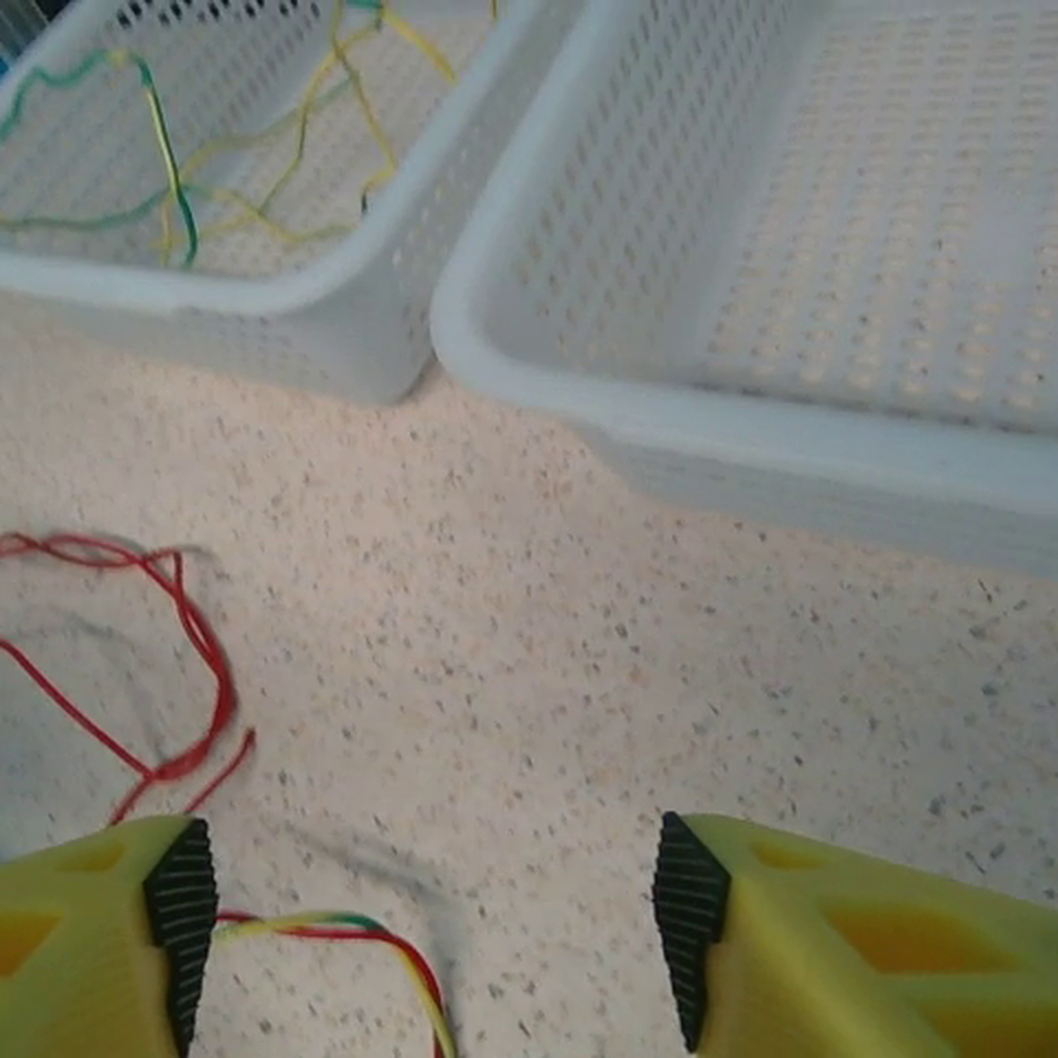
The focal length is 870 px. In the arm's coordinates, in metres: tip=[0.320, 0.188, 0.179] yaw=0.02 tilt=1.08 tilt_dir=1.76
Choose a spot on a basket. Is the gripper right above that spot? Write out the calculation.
Basket: pixel (792, 243)
Going straight down, the gripper lands at: (630, 1007)
Gap right in the picture ≈ 0.099 m
Gap up in the picture ≈ 0.254 m
Picture right, in the arm's axes = (cos(yaw), sin(yaw)) = (cos(0.02), sin(0.02)) = (1.000, 0.020)
Picture up, in the arm's axes = (-sin(yaw), cos(yaw)) = (-0.020, 1.000)
Move = gap right × picture right + gap up × picture up = 0.099 × (1.000, 0.020) + 0.254 × (-0.020, 1.000) = (0.094, 0.256) m
Goal = tip + move = (0.320, 0.188) + (0.094, 0.256) = (0.414, 0.444) m
Length of the move = √(0.094² + 0.256²) = 0.273 m
Lined up (within 0.02 m)? 0.273 ≥ 0.02, so no
